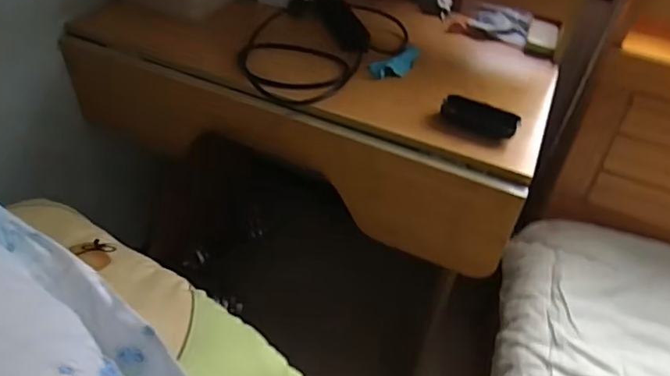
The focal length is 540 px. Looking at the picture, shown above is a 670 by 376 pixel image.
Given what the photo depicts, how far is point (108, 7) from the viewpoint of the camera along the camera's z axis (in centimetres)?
94.9

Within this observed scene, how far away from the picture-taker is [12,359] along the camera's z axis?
0.271 meters

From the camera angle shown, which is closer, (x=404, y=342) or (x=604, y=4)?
(x=604, y=4)

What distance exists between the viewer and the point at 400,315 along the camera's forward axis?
4.305ft

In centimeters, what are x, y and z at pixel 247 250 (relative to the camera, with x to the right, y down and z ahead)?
(-23.1, 16.5, 143.5)

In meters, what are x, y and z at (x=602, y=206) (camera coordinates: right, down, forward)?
(0.518, 0.035, 1.050)

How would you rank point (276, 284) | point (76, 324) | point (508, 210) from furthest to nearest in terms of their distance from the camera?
point (276, 284) > point (508, 210) > point (76, 324)

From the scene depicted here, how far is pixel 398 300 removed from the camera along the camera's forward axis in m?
1.321

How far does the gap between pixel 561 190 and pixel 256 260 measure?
781 millimetres

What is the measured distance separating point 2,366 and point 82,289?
3.19 inches

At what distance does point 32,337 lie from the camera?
29.0cm

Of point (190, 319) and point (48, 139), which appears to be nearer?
point (190, 319)

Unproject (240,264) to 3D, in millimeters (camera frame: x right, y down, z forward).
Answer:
(-250, 201, 1427)

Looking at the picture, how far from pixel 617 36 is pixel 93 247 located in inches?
35.16

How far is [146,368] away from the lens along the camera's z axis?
333 mm

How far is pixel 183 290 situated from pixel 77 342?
283 millimetres

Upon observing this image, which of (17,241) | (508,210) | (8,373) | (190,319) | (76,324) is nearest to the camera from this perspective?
(8,373)

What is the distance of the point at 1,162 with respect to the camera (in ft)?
2.875

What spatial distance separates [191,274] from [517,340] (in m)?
0.813

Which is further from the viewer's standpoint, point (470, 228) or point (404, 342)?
point (404, 342)

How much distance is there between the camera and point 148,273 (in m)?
0.600

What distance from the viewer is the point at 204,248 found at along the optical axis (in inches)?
54.27

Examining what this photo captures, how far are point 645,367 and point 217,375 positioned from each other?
657 millimetres
